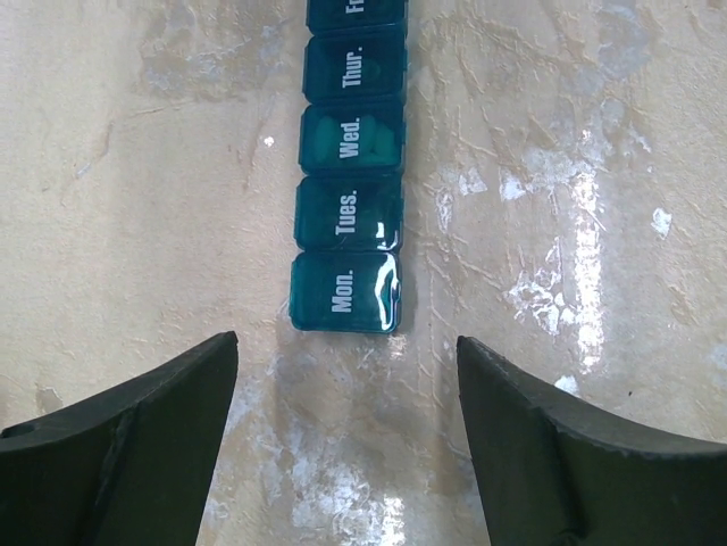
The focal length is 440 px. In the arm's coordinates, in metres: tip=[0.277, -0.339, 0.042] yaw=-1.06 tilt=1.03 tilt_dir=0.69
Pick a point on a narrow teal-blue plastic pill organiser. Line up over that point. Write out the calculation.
Narrow teal-blue plastic pill organiser: pixel (349, 201)
Spot straight below the gripper: (368, 349)
Error right in the image ≈ -0.002 m
Error up in the image ≈ 0.054 m
Image right, in the arm's axes = (cos(yaw), sin(yaw)) = (cos(-1.06), sin(-1.06)) = (0.489, -0.872)
Image up, in the arm's axes = (-sin(yaw), cos(yaw)) = (0.872, 0.489)
Move = error right · image right + error up · image up = -0.002 · (0.489, -0.872) + 0.054 · (0.872, 0.489) = (0.046, 0.028) m
New position = tip + move = (0.277, -0.339) + (0.046, 0.028) = (0.323, -0.311) m
Length of the move = √(0.046² + 0.028²) = 0.054 m
Lined up before moving (within 0.02 m)? 0.054 ≥ 0.02, so no
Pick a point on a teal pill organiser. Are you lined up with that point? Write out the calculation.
Teal pill organiser: pixel (342, 290)
Spot straight below the gripper: (368, 349)
Error right in the image ≈ -0.005 m
Error up in the image ≈ 0.021 m
Image right, in the arm's axes = (cos(yaw), sin(yaw)) = (cos(-1.06), sin(-1.06)) = (0.489, -0.872)
Image up, in the arm's axes = (-sin(yaw), cos(yaw)) = (0.872, 0.489)
Move = error right · image right + error up · image up = -0.005 · (0.489, -0.872) + 0.021 · (0.872, 0.489) = (0.016, 0.015) m
New position = tip + move = (0.277, -0.339) + (0.016, 0.015) = (0.293, -0.324) m
Length of the move = √(0.016² + 0.015²) = 0.022 m
Lined up (within 0.02 m)? 0.022 ≥ 0.02, so no
